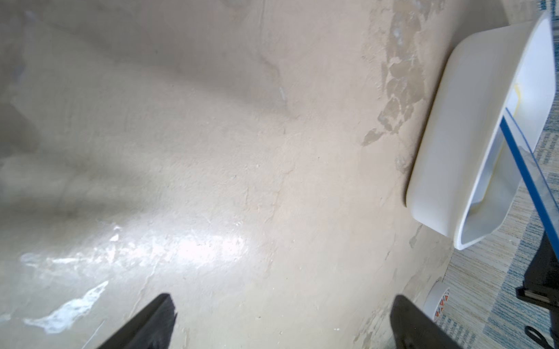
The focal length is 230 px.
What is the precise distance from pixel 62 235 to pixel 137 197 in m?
0.032

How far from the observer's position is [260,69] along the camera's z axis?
138 millimetres

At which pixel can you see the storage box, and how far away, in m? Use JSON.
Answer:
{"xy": [463, 120], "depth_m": 0.244}

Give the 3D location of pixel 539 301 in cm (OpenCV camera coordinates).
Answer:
(35.1, 16.0, 30.0)

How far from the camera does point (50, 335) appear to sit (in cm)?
11.2

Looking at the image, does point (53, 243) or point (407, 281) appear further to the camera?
point (407, 281)

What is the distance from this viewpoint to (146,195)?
119 mm

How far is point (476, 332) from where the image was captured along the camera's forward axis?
22.92 inches

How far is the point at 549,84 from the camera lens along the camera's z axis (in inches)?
14.73

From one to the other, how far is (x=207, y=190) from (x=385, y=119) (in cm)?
18.3

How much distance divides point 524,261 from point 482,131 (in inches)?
20.82

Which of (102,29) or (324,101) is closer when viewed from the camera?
(102,29)

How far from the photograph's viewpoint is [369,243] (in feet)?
0.916

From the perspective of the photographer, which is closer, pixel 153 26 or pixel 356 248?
pixel 153 26

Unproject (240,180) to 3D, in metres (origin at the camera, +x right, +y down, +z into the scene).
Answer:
(-0.025, 0.004, 0.149)

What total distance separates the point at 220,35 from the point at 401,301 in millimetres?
141

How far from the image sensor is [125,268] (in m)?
0.123

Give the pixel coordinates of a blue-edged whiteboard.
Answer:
(539, 194)

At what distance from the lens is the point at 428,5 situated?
218mm
